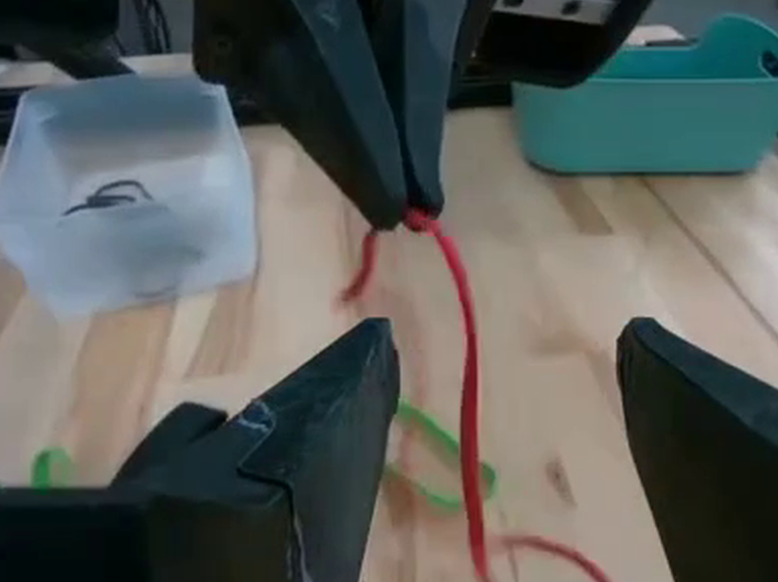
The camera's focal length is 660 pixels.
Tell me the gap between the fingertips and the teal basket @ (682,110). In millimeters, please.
369
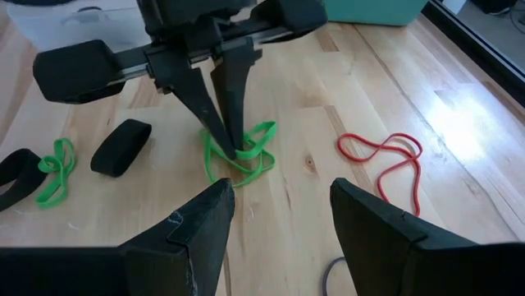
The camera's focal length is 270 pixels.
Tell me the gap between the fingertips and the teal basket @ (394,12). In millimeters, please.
380
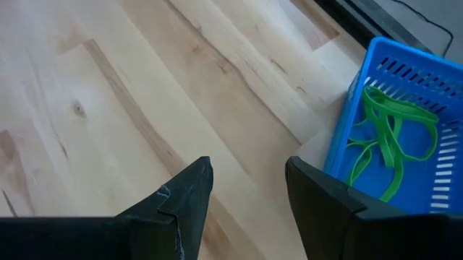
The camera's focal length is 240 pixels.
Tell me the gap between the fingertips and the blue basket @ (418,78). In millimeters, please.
181
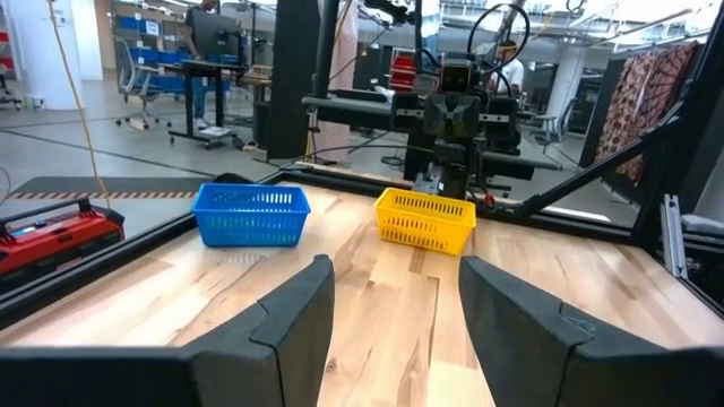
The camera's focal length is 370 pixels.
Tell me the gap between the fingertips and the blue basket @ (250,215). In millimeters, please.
399
